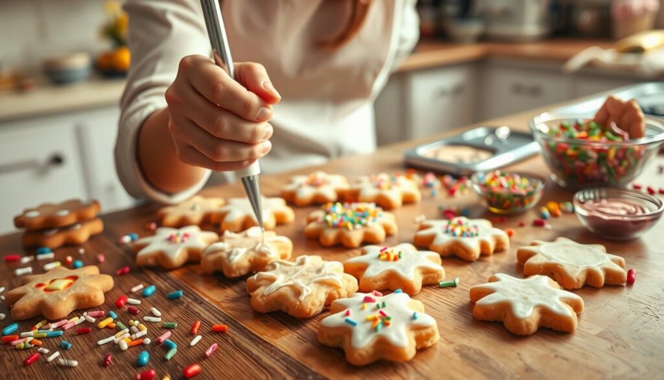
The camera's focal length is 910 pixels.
1. Please estimate the real-world length of the star-shaped cookie at (378, 327), taking its longest visible dimension. [centimetres]
9.4 cm.
2. The glass bowl of sprinkles at (508, 190), length end to end (centimetres)?
7.4 cm.
3. what depth is the star-shaped cookie at (378, 327) at
[centimetres]
72.0 cm.
4. Find which of the glass bowl of sprinkles at (508, 190) and the baking tray at (479, 143) lies farther from the camera.
The baking tray.
